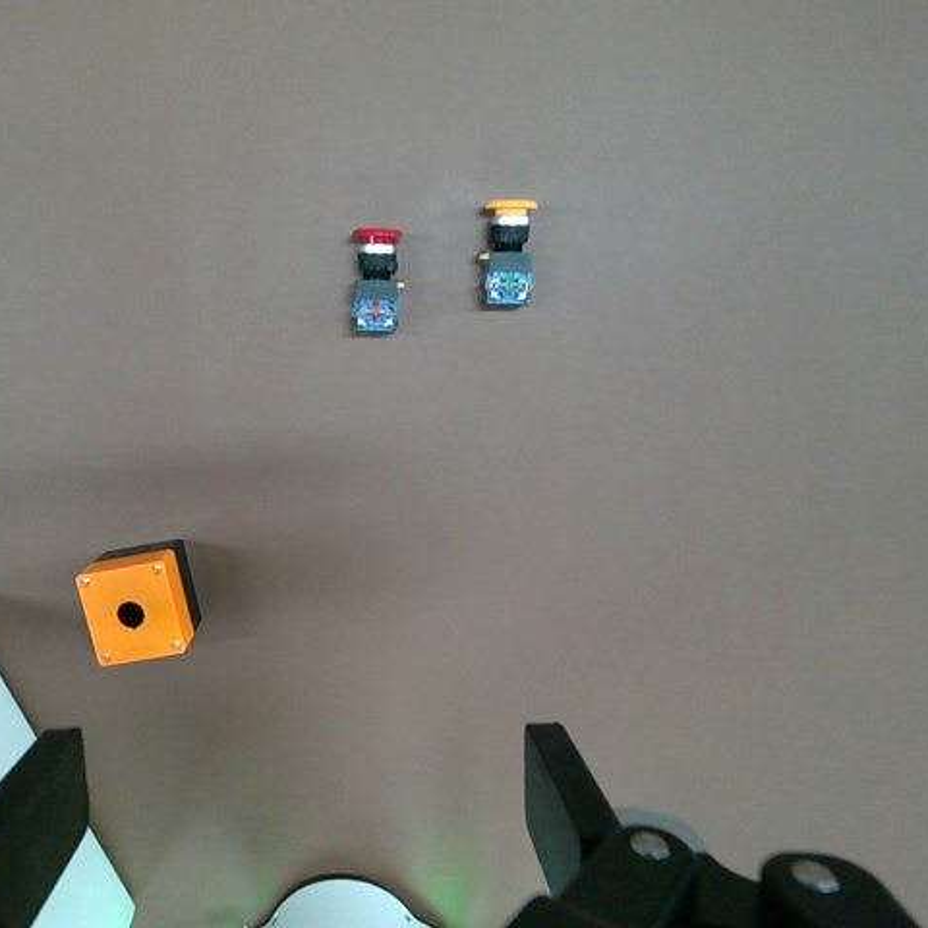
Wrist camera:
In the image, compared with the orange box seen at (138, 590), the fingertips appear lower.
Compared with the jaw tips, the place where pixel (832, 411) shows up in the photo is higher.
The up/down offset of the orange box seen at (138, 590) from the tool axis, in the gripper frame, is 8.3 cm down.
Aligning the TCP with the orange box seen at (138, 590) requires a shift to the left.
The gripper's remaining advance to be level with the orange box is 40.8 cm.
